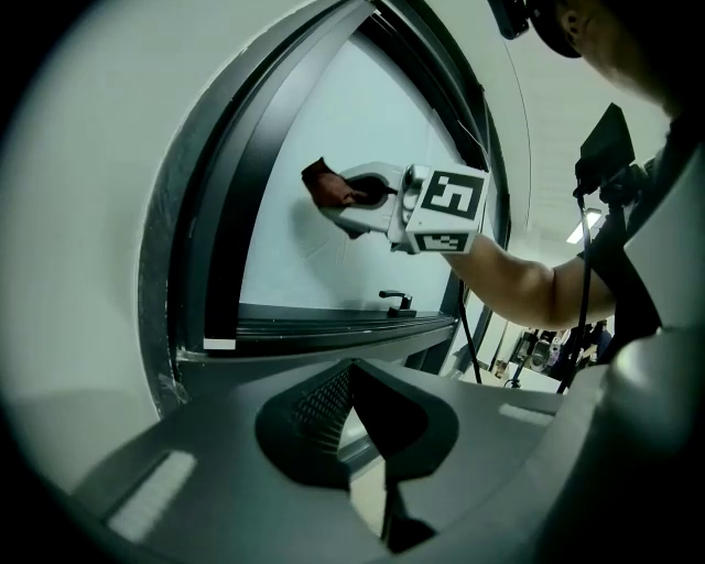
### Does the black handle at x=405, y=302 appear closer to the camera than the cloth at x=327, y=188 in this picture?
No

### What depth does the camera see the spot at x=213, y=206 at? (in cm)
12.1cm

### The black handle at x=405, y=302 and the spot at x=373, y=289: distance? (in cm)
10.2cm

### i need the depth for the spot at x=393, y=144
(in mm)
343mm

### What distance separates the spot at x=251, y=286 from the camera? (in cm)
23.7cm

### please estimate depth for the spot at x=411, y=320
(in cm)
44.3cm

